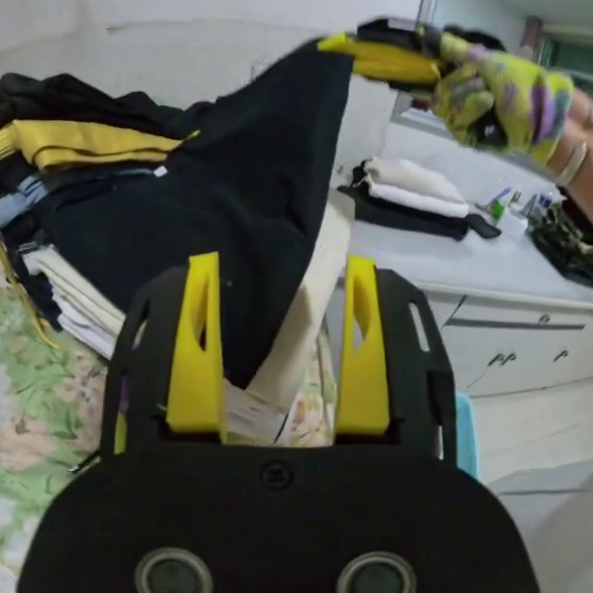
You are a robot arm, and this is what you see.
Looking at point (410, 407) and point (298, 37), the one further back is point (298, 37).
Looking at point (111, 257) and point (99, 188), the one further back is point (99, 188).
Looking at point (399, 104) and point (67, 267), the one further back is point (399, 104).
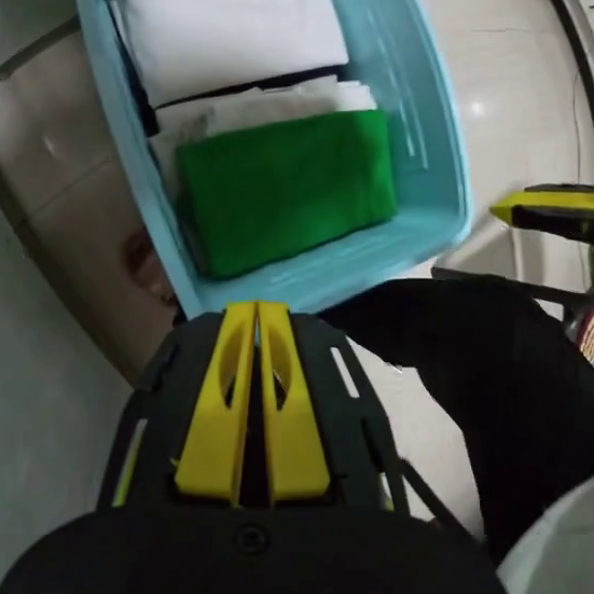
Looking at point (491, 98) and point (93, 92), the one further back is point (491, 98).
Looking at point (303, 443) and point (126, 258), the one further back is point (126, 258).
Looking at point (61, 91) and point (348, 479), the one further back is point (61, 91).
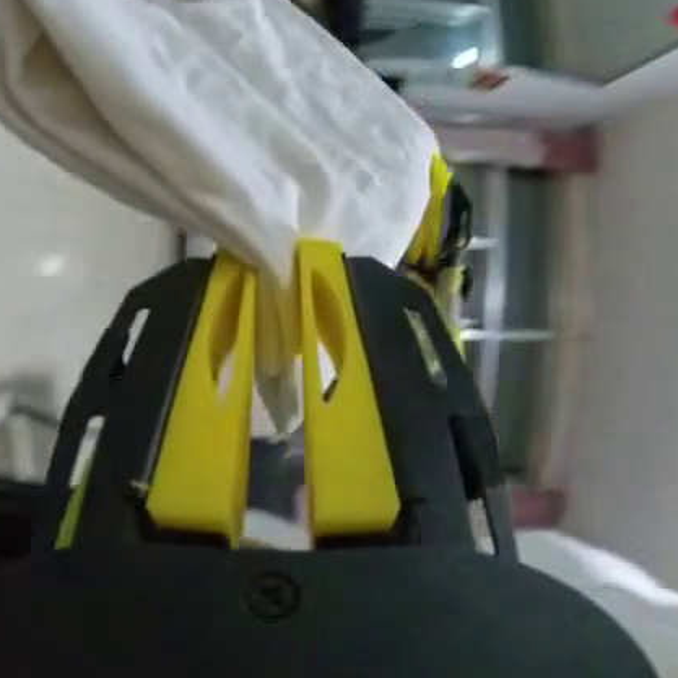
Looking at point (389, 452) and point (576, 169), the one further back is point (576, 169).
Looking at point (434, 15) and point (140, 480), the one further back is point (434, 15).
Looking at point (395, 508) and point (439, 47), the one further back is point (439, 47).
